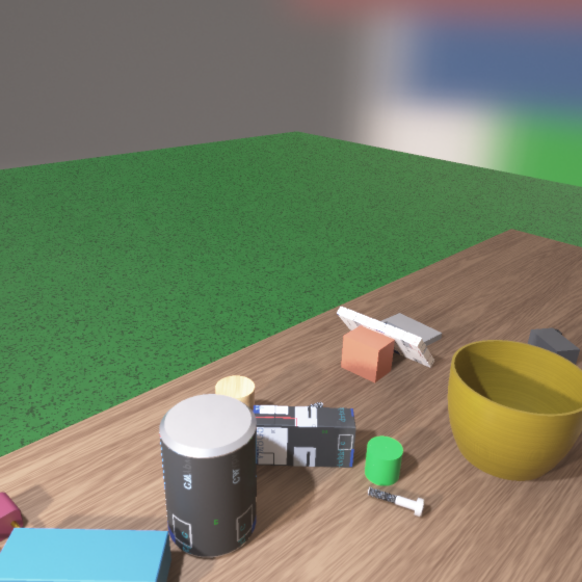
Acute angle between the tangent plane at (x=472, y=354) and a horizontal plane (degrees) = 89
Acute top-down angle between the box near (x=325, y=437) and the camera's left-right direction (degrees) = 1
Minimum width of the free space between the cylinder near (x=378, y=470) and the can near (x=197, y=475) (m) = 0.11
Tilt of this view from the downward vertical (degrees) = 65
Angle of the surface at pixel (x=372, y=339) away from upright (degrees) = 90
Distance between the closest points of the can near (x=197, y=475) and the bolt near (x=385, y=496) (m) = 0.10
